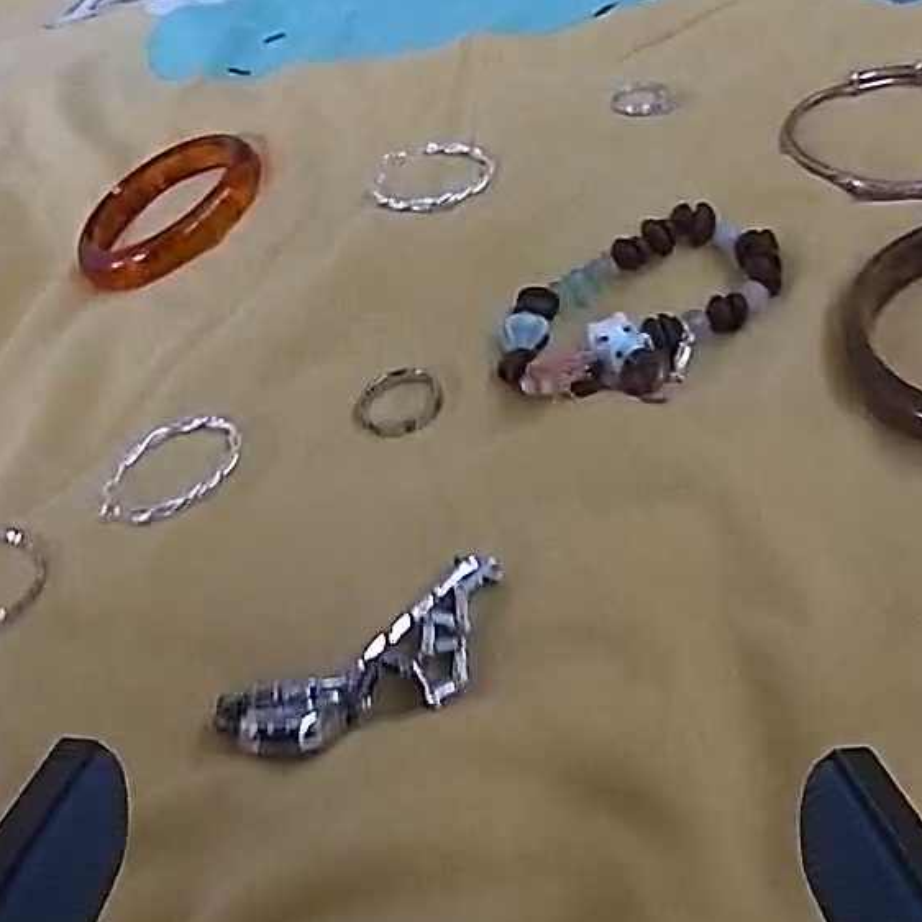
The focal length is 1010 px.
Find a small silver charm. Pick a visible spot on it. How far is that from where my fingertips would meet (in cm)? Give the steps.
Where the fingertips would meet: pixel (471, 762), depth ≈ 12.9 cm
Small silver charm: pixel (297, 717), depth ≈ 18.3 cm
Forward = object depth − fingertip depth = 18.3 − 12.9 = 5.4 cm
Right of the fingertips ≈ -3.2 cm
Down from the fingertips ≈ 0.7 cm
Distance = √(forward² + right² + down²) = √(5.4² + (-3.2)² + 0.7²) = 6.3 cm
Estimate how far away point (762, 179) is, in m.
0.269
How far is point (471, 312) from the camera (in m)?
0.259
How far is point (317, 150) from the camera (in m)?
0.340
